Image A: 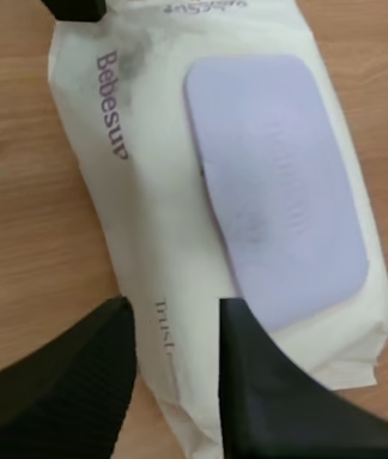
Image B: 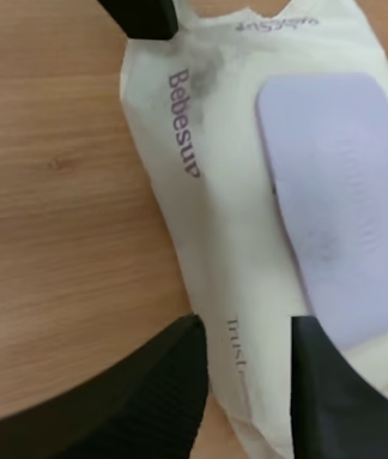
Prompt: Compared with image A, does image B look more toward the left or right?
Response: left

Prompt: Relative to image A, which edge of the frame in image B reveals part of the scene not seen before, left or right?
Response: left

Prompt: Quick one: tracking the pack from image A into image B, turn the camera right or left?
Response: right

